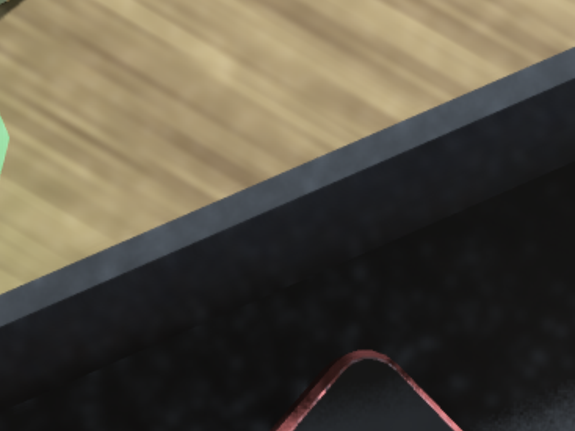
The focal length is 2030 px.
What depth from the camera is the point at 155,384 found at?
17.04 inches

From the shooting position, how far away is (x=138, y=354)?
1.423ft

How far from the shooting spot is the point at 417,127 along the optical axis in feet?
1.066

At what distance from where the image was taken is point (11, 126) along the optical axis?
444 millimetres

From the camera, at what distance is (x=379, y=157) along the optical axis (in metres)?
0.324

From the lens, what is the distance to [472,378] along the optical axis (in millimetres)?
436

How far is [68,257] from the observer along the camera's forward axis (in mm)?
439
